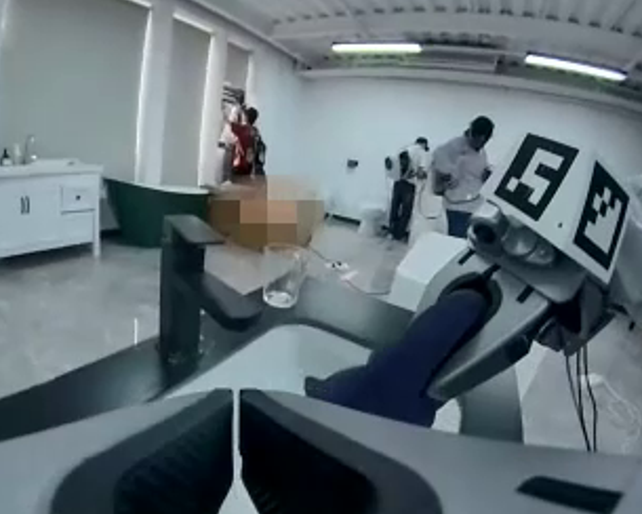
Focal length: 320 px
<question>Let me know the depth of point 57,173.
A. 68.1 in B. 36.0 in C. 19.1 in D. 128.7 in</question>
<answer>A.</answer>
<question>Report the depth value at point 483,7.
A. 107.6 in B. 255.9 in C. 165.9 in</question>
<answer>A.</answer>
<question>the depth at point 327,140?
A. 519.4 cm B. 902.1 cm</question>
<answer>A.</answer>
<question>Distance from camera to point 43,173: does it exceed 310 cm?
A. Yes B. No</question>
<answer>B.</answer>
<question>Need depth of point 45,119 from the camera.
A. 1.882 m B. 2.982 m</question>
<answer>A.</answer>
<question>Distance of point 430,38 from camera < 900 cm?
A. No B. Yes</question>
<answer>B.</answer>
